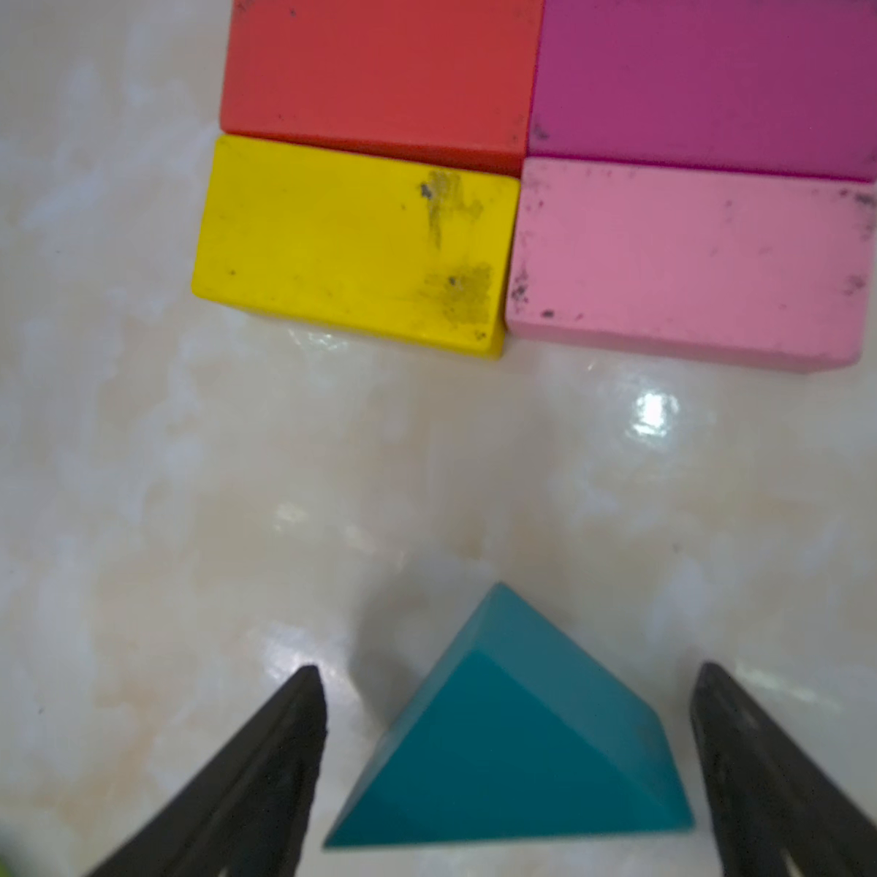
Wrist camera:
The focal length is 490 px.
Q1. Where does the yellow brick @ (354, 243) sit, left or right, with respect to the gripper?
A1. It's left for the yellow brick @ (354, 243).

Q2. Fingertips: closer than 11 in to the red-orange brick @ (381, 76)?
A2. yes

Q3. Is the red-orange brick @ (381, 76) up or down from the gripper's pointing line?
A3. You'd move up.

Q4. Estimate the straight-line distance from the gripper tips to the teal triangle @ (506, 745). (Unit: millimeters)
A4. 26 mm in a straight line.

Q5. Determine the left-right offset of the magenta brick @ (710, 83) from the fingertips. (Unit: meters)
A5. That's 0.034 m to the right.

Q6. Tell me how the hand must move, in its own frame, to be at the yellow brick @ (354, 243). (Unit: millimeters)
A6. Shift 30 mm to the left, 74 mm up and 34 mm forward.

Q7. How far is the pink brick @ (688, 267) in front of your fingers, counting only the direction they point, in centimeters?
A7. 2.5 cm forward.

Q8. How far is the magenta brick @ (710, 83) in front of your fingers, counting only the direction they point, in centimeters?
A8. Roughly 3.9 cm ahead of the tips.

